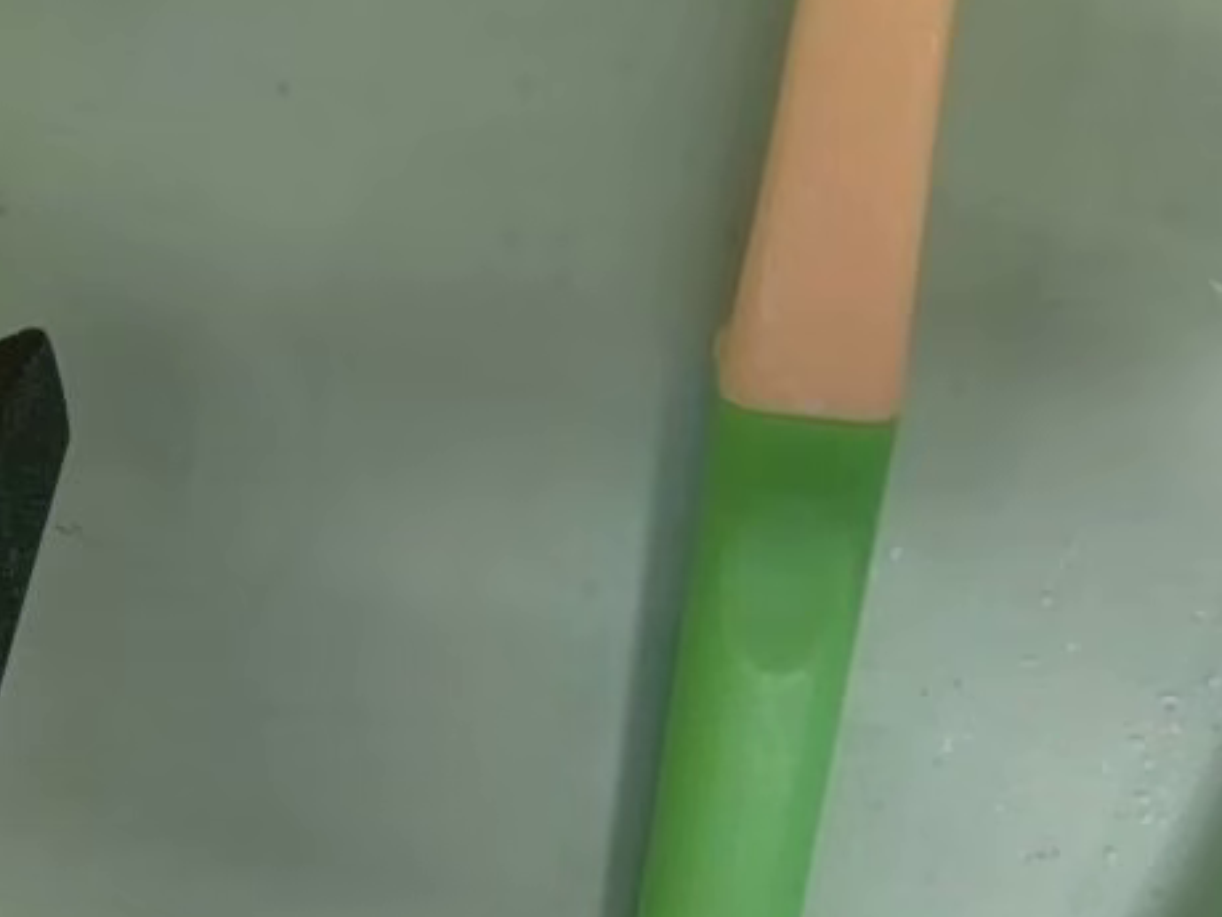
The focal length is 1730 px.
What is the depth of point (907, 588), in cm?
15.2
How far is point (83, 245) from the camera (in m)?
0.141
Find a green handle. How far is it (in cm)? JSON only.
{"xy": [792, 471], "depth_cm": 13.3}
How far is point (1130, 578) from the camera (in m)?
0.152
